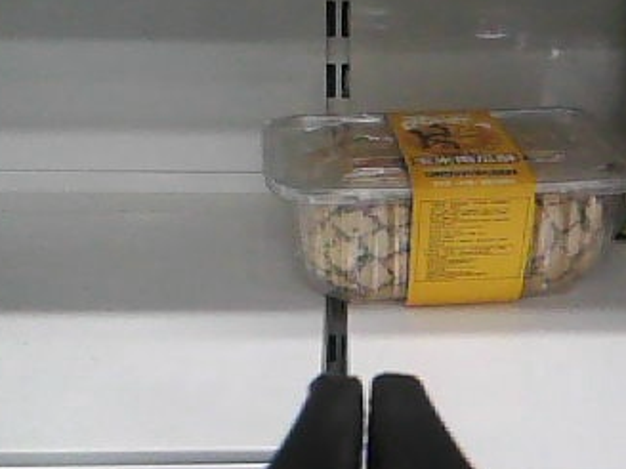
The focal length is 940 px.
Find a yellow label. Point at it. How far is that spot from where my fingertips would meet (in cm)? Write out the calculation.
Where the fingertips would meet: at (369, 442), depth ≈ 12.0 cm
Yellow label: at (472, 176), depth ≈ 55.5 cm
Forward = object depth − fingertip depth = 55.5 − 12.0 = 43.5 cm
Right of the fingertips ≈ 6.1 cm
Down from the fingertips ≈ -4.8 cm
Straight-line distance = √(forward² + right² + down²) = √(43.5² + 6.1² + (-4.8)²) = 44.2 cm
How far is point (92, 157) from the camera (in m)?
0.772
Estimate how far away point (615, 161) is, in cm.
59.8
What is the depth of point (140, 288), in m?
0.624
